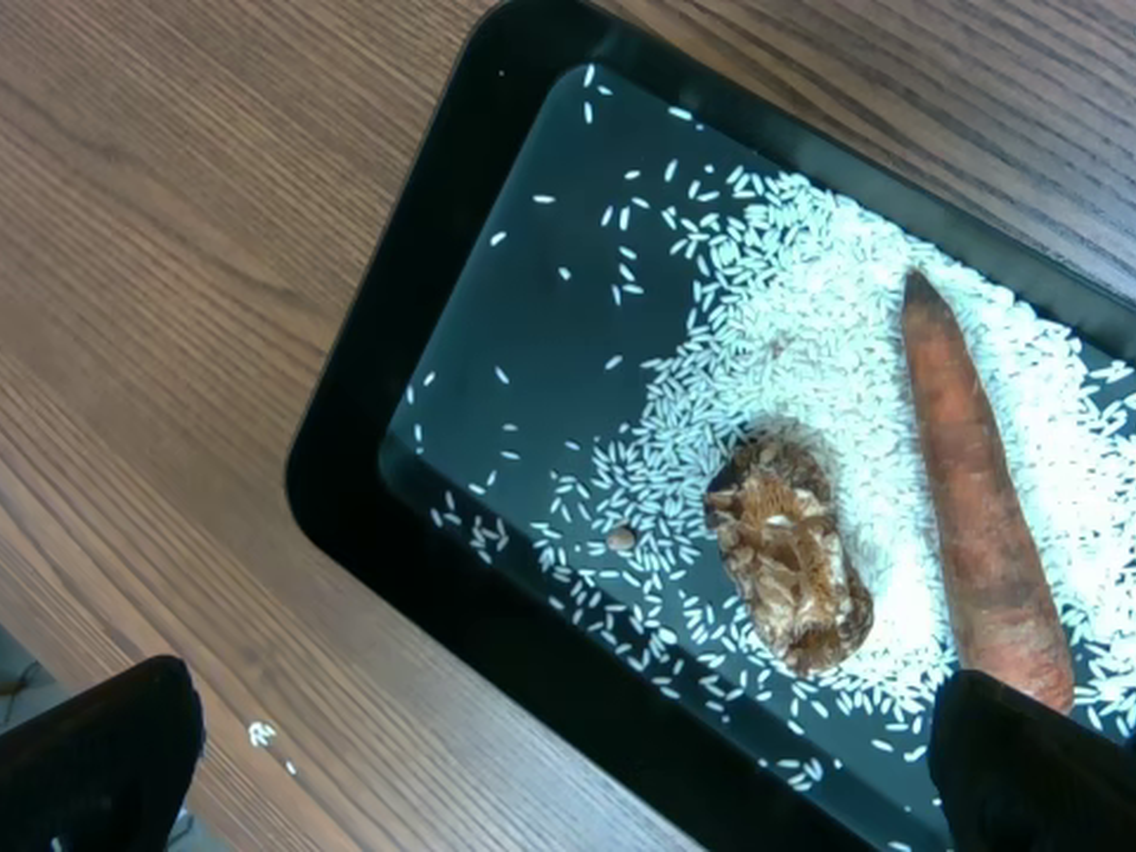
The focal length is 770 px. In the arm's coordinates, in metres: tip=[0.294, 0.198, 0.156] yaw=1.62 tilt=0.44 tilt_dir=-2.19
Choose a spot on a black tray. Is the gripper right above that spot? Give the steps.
Black tray: at (536, 39)
Going straight down, the gripper lands at: (734, 460)
Offset right in the image: about -0.060 m
Offset up in the image: about 0.119 m
Image right, in the arm's axes = (cos(yaw), sin(yaw)) = (cos(1.62), sin(1.62)) = (-0.049, 0.999)
Image up, in the arm's axes = (-sin(yaw), cos(yaw)) = (-0.999, -0.049)
Move = offset right * image right + offset up * image up = -0.060 * (-0.049, 0.999) + 0.119 * (-0.999, -0.049) = (-0.116, -0.066) m
Goal = tip + move = (0.294, 0.198) + (-0.116, -0.066) = (0.178, 0.132) m
Length of the move = sqrt((-0.116)^2 + (-0.066)^2) = 0.133 m
Lined up (within 0.02 m)? 0.133 >= 0.02, so no
